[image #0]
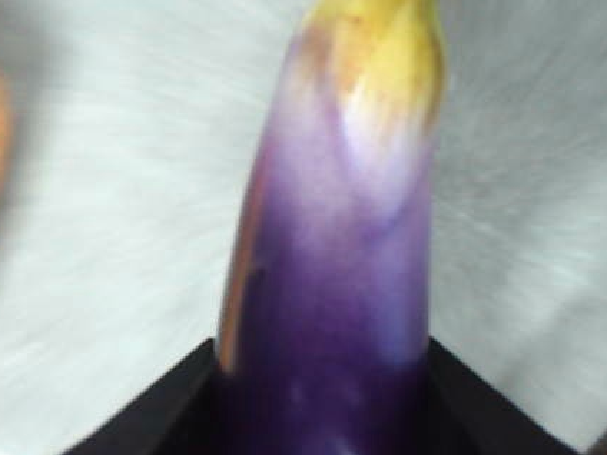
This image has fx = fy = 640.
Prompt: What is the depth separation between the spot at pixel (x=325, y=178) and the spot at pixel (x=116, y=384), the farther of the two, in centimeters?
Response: 11.4

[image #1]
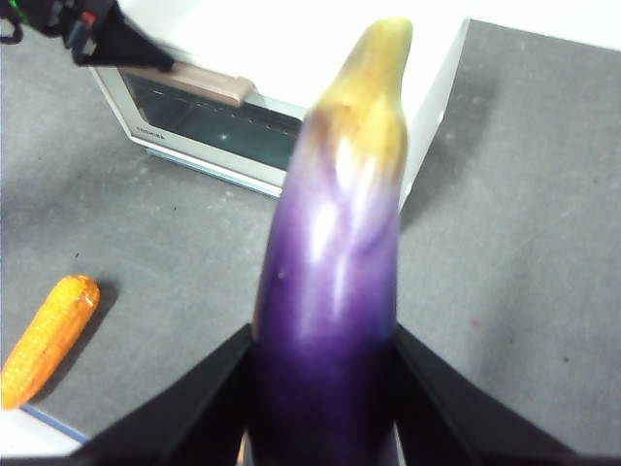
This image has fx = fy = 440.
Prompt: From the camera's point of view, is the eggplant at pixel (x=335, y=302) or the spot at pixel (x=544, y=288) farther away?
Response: spot at pixel (x=544, y=288)

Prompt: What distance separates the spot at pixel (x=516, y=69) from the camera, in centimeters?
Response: 66.5

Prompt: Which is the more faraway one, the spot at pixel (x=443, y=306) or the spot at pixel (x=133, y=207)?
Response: spot at pixel (x=133, y=207)

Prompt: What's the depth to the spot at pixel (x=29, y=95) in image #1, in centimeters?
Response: 66.4

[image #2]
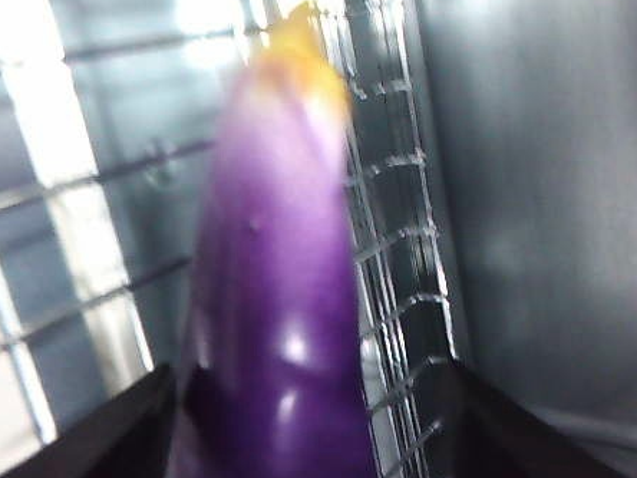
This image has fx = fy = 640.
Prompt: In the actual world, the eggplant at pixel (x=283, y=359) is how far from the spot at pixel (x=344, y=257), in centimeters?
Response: 2.2

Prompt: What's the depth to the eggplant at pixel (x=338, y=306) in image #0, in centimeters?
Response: 8.4

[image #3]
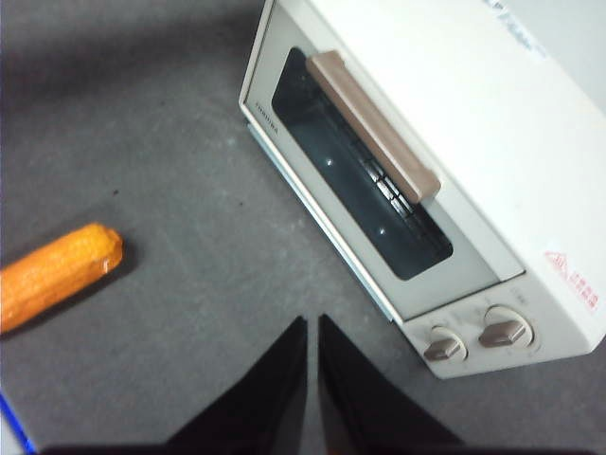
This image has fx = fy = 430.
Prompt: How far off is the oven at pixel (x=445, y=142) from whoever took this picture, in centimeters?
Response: 30.5

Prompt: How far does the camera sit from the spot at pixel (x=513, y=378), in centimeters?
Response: 48.5

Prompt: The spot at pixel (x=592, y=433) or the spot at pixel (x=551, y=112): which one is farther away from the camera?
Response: spot at pixel (x=592, y=433)

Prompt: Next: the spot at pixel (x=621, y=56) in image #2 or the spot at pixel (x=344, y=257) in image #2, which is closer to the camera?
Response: spot at pixel (x=344, y=257) in image #2

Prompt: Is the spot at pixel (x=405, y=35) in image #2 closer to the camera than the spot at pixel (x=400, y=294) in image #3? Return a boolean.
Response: True

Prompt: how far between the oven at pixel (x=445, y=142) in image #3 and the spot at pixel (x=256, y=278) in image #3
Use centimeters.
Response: 22.6

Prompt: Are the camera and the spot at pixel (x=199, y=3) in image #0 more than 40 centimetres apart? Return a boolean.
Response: False

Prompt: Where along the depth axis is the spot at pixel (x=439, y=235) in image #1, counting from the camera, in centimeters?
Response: 51.5

